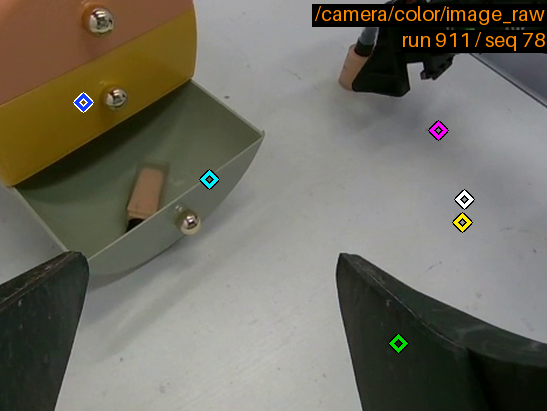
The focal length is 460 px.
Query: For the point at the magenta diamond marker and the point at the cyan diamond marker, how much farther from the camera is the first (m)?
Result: 0.215m.
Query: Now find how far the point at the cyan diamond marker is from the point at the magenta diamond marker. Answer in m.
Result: 0.357m.
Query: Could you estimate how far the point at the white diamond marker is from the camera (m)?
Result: 0.566m.
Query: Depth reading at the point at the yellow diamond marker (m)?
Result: 0.544m.
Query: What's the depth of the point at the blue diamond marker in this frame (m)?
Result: 0.368m.
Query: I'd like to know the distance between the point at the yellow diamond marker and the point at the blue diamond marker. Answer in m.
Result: 0.424m.
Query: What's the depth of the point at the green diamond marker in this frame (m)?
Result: 0.100m.
